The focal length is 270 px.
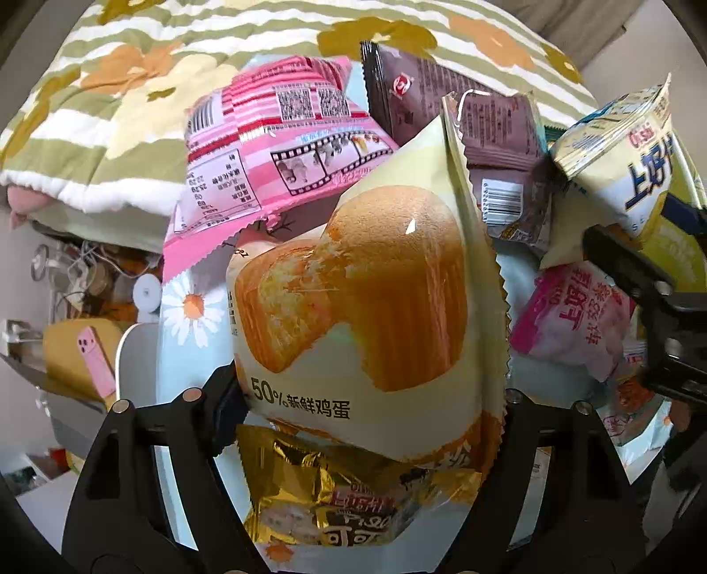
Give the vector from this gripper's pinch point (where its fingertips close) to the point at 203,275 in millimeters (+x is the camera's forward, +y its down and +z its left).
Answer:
(6, -32, 85)

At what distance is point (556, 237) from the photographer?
0.463ft

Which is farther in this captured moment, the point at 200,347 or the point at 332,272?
the point at 200,347

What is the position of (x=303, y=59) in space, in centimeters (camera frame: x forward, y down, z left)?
(9.3, -9.5, 2.3)

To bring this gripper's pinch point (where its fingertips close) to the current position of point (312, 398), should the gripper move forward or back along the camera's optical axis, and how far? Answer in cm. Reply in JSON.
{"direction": "back", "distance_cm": 6.0}

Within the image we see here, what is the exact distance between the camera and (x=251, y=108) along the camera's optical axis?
3.44 inches

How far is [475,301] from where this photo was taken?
2.38 inches

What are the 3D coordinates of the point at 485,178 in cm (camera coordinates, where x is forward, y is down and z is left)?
(11.2, -4.4, -6.1)

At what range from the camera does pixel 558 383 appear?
0.16 meters

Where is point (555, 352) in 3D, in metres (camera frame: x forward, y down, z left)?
(0.150, 0.058, -0.144)

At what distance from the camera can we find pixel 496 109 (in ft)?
0.33

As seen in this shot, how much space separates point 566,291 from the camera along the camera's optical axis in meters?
0.15

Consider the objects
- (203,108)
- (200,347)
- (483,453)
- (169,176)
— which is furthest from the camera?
(169,176)

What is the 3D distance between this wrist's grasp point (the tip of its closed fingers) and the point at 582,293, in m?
0.17

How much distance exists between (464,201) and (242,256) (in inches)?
2.73

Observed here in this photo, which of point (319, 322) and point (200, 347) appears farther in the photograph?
point (200, 347)

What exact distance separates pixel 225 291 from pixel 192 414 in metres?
0.09

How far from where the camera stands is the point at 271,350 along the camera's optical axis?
7.4 centimetres

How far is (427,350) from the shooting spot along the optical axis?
2.33 inches

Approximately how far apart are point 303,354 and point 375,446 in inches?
1.34

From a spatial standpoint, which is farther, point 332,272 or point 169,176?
point 169,176

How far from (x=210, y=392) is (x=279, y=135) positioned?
95 mm

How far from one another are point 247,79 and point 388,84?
0.07m

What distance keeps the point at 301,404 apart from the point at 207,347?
86 mm

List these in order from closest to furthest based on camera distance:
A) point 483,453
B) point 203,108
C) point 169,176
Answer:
1. point 483,453
2. point 203,108
3. point 169,176

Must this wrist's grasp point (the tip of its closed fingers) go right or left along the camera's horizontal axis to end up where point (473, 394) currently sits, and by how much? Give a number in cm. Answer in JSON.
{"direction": "right", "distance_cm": 3.1}

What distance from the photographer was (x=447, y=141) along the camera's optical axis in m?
0.07
